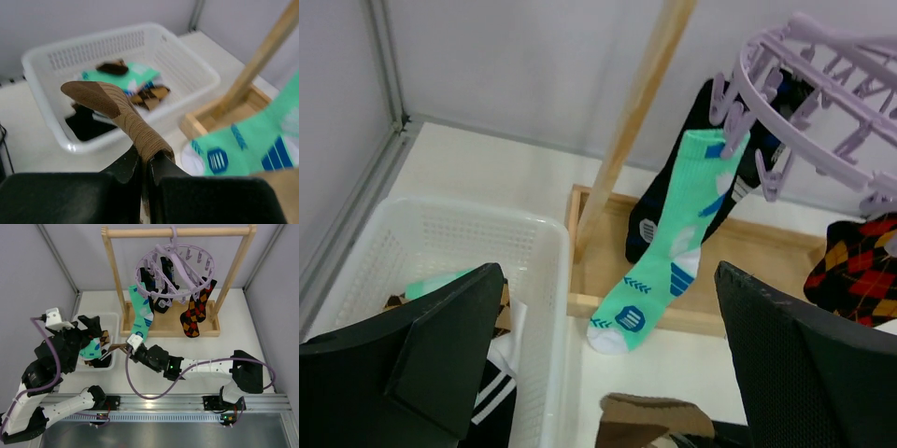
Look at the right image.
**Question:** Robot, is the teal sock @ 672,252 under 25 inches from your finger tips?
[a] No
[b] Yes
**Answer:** [b]

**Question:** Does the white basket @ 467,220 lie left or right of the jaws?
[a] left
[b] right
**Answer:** [a]

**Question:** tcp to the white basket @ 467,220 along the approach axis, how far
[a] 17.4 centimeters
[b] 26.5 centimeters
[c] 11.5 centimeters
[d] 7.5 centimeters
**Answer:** [b]

